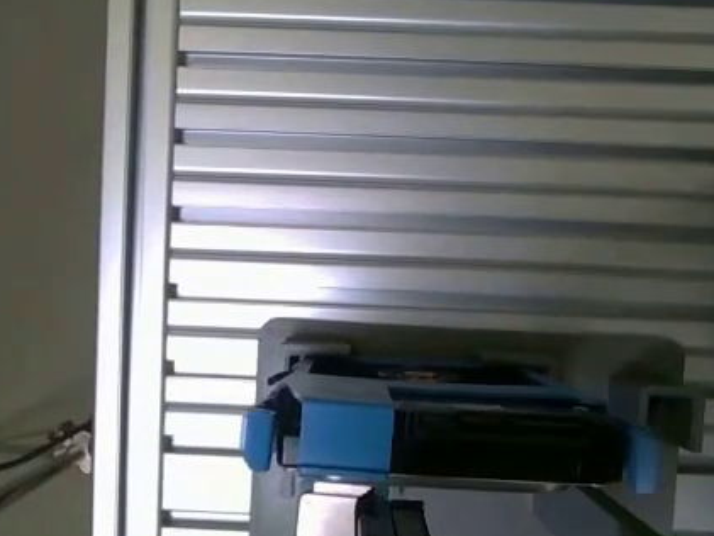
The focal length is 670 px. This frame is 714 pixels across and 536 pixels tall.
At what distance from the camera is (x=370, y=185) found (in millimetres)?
346

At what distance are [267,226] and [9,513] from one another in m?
1.06

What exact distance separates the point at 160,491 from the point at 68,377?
88.0 centimetres

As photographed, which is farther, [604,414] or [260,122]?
[260,122]

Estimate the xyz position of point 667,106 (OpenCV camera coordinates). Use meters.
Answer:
(0.158, -0.082, 0.348)

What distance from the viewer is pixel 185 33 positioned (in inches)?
13.77

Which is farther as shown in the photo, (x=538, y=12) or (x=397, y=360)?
(x=538, y=12)

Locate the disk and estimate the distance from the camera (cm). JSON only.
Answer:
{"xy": [446, 440], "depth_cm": 18.8}

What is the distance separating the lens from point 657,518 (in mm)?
334

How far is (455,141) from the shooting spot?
347mm

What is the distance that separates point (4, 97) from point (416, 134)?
3.469ft

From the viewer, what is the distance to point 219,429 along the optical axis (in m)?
0.34

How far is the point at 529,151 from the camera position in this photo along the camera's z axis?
347mm

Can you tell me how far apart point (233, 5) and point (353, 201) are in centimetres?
11.8

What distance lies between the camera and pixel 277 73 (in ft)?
1.15

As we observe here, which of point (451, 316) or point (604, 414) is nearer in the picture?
point (604, 414)

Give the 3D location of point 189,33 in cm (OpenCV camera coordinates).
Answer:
(-8.7, -12.1, 35.0)

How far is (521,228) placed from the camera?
34.5cm
